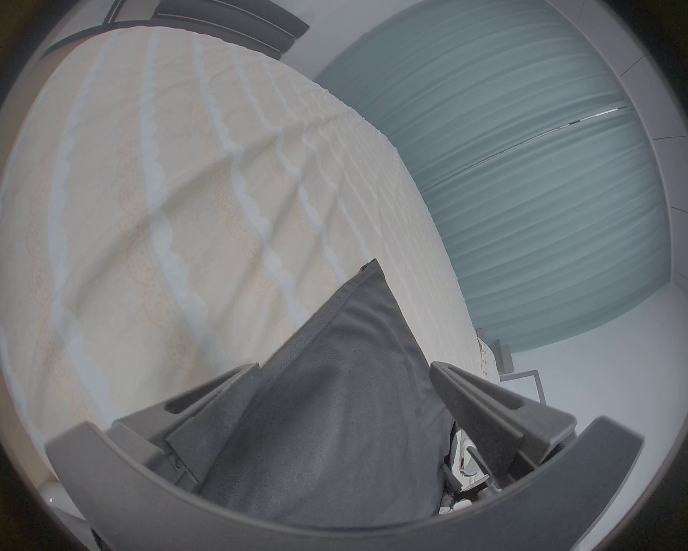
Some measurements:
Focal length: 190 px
**what depth is the point at <485, 353> at
Answer in inches. Round it.**
~42 inches.

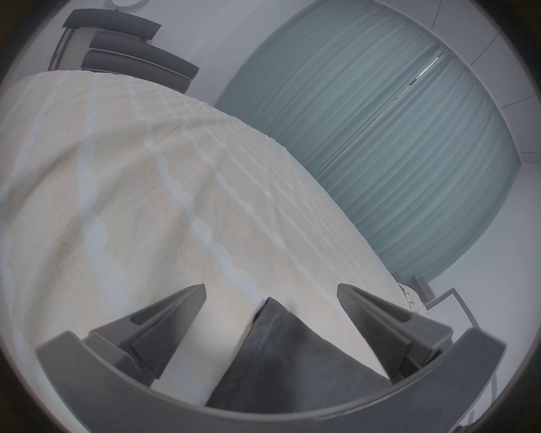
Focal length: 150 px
**what depth is the point at <157, 217> at
Answer in inches. Round it.**
~4 inches.

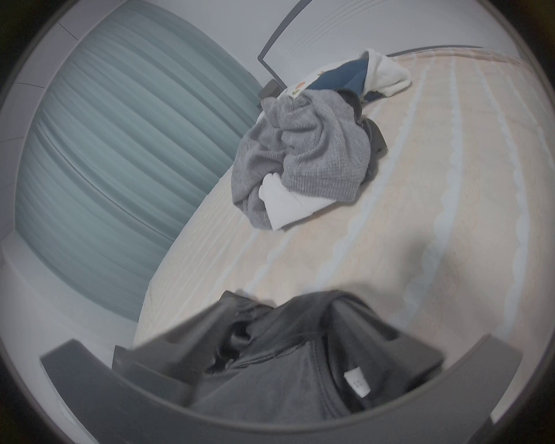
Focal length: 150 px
**what depth is the point at <259, 214> at
Answer in inches. Round it.**
~9 inches.

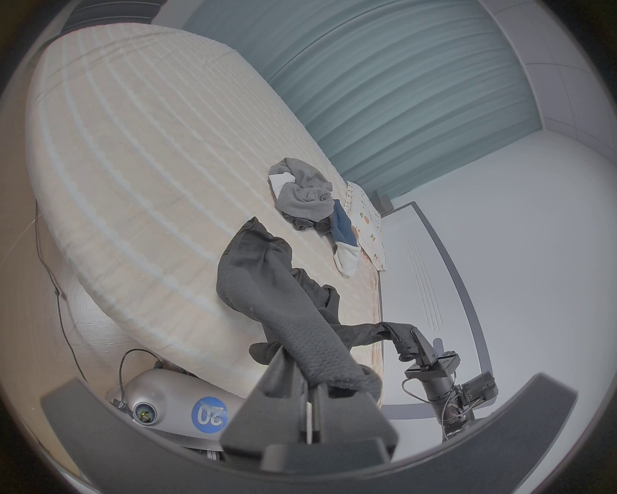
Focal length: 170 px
**what depth is the point at <324, 146> at
Answer in inches. Round it.**
~58 inches.

